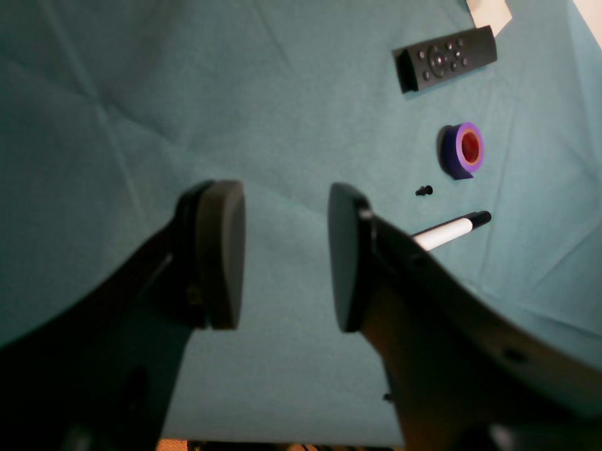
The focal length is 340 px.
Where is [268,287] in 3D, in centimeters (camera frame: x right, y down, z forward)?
(-2.3, 4.4, 24.3)

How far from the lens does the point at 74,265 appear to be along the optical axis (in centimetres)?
17.3

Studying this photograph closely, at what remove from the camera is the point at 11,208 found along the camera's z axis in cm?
15.7

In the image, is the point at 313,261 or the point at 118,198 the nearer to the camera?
the point at 118,198

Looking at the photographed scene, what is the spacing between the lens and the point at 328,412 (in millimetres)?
279

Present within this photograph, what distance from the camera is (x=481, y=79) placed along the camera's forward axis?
0.404m

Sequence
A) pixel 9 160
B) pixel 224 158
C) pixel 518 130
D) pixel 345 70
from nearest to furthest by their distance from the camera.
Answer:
pixel 9 160, pixel 224 158, pixel 345 70, pixel 518 130

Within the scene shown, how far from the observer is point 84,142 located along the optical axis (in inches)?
6.88

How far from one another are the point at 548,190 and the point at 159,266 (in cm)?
57.5

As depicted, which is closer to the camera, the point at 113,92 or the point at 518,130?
the point at 113,92

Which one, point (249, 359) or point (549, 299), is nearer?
point (249, 359)

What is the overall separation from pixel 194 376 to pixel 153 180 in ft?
0.404

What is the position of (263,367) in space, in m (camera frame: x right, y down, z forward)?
(-0.027, 0.100, 0.242)

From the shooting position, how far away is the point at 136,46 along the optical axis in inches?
7.47

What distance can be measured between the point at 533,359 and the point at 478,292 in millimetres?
385

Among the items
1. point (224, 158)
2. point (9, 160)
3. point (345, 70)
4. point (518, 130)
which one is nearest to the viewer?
point (9, 160)

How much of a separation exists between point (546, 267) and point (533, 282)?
0.044 metres

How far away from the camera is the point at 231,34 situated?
0.224 metres

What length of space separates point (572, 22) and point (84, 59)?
2.318ft

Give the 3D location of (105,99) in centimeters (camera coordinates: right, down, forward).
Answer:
(-10.6, -6.8, 18.1)

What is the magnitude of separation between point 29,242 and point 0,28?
0.103 meters

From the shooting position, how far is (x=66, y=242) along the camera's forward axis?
0.560ft

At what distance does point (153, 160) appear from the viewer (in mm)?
196
